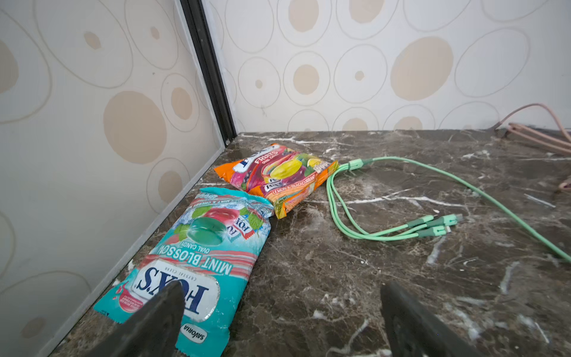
Distance of the spot at (509, 298) from camera < 40 cm? True or false?
True

Depth to the spot at (231, 63), please. Round it.
Around 46 cm

Determine whether the spot at (73, 89) is located at a distance greater than 44 cm from the camera. True or false?
False

What's the camera depth reading for the spot at (519, 267)? Round it.
Around 18 cm

In this picture, how far from the camera is the spot at (512, 129)? Round it.
Around 36 cm

